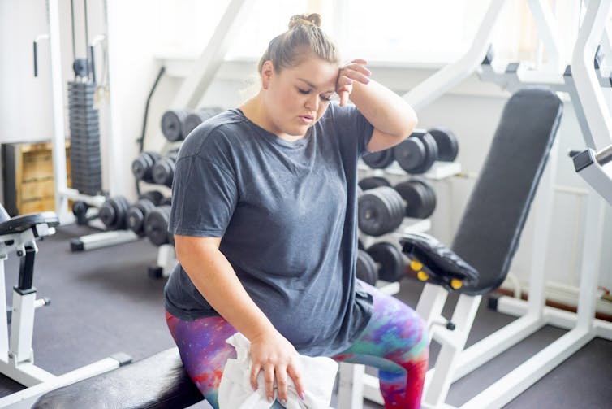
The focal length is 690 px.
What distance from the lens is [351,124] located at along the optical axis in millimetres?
1547

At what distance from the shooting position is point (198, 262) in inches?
50.4

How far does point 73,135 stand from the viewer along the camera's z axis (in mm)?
4188

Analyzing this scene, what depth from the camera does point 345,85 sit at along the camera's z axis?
4.47 feet

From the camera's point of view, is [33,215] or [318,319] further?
[33,215]

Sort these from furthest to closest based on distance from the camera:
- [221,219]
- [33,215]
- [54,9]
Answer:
[54,9]
[33,215]
[221,219]

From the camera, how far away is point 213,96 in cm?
448

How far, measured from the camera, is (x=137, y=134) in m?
4.63

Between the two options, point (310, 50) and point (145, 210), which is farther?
point (145, 210)

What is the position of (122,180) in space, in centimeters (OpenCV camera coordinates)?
(-113, -15, 429)

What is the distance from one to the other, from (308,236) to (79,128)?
3.08m

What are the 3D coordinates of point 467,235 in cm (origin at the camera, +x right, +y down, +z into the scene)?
(52, 10, 224)

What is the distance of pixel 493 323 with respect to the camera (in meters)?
3.02

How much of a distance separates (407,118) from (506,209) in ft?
2.67

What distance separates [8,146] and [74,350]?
213cm

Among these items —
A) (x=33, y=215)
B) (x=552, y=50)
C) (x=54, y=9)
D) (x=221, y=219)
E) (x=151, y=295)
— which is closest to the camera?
(x=221, y=219)

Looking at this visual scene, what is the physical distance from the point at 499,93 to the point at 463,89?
0.20m

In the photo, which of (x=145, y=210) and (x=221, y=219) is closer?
(x=221, y=219)

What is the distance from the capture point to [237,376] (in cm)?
126

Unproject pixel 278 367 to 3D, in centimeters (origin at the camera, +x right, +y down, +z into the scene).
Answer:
(-5, 29, 122)

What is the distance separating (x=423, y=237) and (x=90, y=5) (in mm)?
3297

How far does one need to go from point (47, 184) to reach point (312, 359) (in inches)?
150

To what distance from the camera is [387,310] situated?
159 cm
